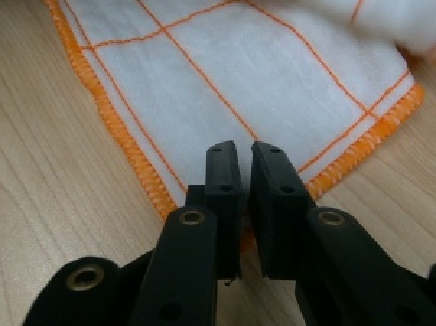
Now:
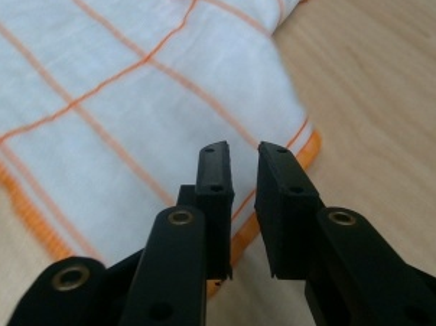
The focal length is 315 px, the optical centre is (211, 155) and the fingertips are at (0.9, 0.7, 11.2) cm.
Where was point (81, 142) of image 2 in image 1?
[168, 62]
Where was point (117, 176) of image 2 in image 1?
[200, 98]
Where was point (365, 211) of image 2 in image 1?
out of view
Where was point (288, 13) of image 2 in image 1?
out of view
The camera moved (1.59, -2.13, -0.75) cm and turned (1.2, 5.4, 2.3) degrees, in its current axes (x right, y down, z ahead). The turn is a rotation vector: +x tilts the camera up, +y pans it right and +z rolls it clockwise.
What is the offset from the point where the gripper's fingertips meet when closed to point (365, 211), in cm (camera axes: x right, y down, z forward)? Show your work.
In image 1: out of view, so can't triangulate
Estimated depth ≈ 13.8 cm
Right of the camera = (x − centre x) × depth / focal length = (365 − 211) × 13.8 / 315 = 6.7 cm
Down from the camera = (y − centre y) × depth / focal length = (211 − 155) × 13.8 / 315 = 2.5 cm
Offset = (right, down, depth) − fingertips = (6.7, 2.5, 13.8) − (0.9, 0.7, 11.2) = (5.8, 1.8, 2.6) cm
Would closing now pinch that exact spot? no
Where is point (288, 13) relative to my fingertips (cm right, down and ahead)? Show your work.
In image 1: out of view, so can't triangulate
Estimated depth ≈ 19.3 cm
Right of the camera = (x − centre x) × depth / focal length = (288 − 211) × 19.3 / 315 = 4.7 cm
Down from the camera = (y − centre y) × depth / focal length = (13 − 155) × 19.3 / 315 = -8.7 cm
Offset = (right, down, depth) − fingertips = (4.7, -8.7, 19.3) − (0.9, 0.7, 11.2) = (3.8, -9.4, 8.1) cm
Would closing now pinch that exact spot? no
